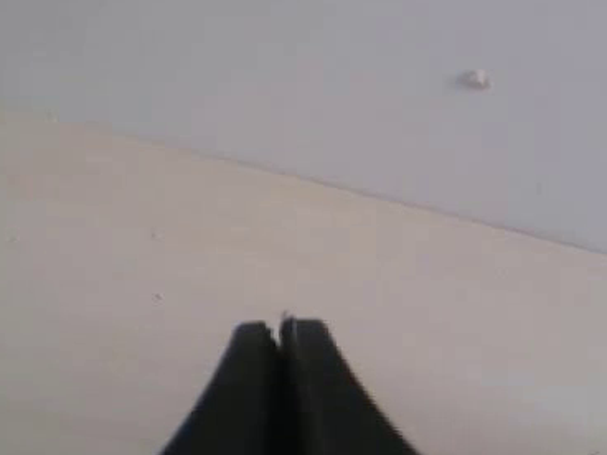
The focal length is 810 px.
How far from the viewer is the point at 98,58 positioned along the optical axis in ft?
2.151

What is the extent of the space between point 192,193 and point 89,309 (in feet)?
0.590

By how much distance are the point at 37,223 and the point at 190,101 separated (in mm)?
190

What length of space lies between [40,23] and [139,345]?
0.321 meters

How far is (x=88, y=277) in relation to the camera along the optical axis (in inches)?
19.61

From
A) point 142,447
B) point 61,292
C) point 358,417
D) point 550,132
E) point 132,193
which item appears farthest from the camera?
point 550,132

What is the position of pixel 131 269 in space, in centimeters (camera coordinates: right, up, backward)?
(-11.0, -2.7, -51.7)

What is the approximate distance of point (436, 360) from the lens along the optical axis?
518 millimetres

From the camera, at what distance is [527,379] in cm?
52.7

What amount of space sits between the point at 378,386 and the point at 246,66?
0.297 metres

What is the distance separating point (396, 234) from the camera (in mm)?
660

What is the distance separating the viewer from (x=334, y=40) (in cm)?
64.0

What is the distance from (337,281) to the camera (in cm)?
57.1

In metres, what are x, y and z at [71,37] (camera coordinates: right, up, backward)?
(-0.189, 0.155, -0.646)

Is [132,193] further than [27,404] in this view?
Yes

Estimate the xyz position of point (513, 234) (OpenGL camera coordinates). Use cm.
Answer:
(18.2, -0.6, -71.8)

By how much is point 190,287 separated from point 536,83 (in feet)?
1.082

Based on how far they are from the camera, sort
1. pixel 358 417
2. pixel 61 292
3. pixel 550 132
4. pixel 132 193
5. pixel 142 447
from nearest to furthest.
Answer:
1. pixel 358 417
2. pixel 142 447
3. pixel 61 292
4. pixel 132 193
5. pixel 550 132

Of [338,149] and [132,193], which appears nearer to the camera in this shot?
[132,193]

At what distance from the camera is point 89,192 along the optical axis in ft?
1.944

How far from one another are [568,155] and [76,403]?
45.9cm

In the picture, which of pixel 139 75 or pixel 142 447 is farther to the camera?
pixel 139 75

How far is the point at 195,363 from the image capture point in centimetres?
45.3
